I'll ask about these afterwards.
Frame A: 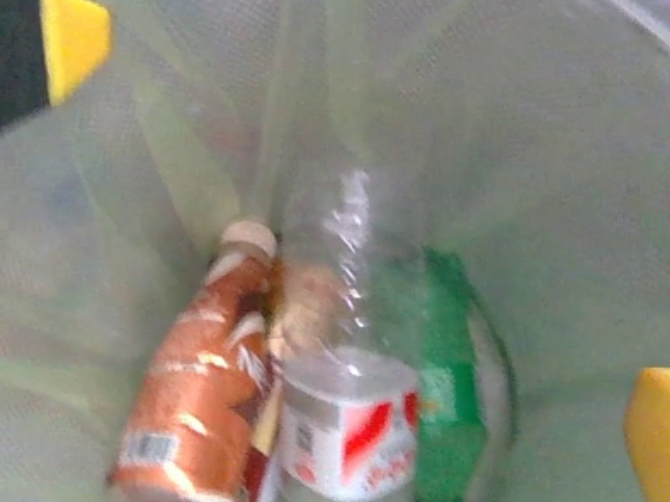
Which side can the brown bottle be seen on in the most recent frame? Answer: Left.
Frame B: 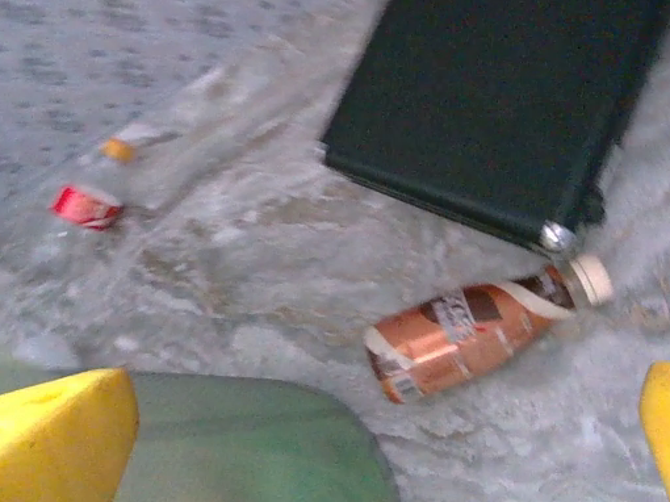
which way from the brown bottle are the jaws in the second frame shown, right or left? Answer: Left.
